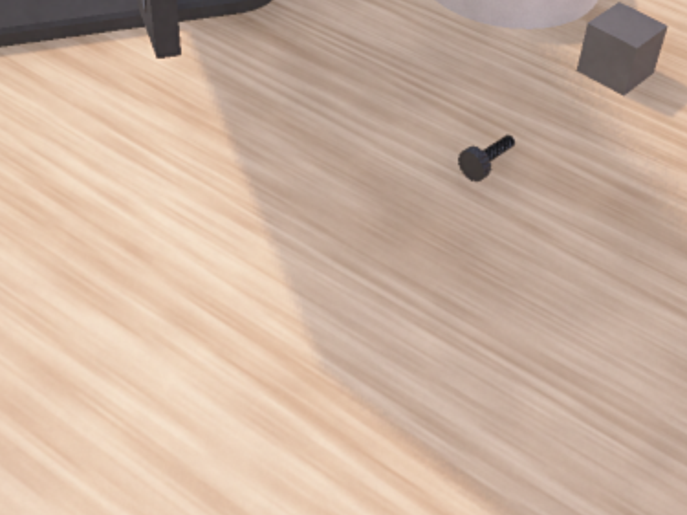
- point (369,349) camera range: 36.0 centimetres
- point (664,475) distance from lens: 32.8 centimetres
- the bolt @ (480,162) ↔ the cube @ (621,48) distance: 9.9 centimetres
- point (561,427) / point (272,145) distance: 17.3 centimetres
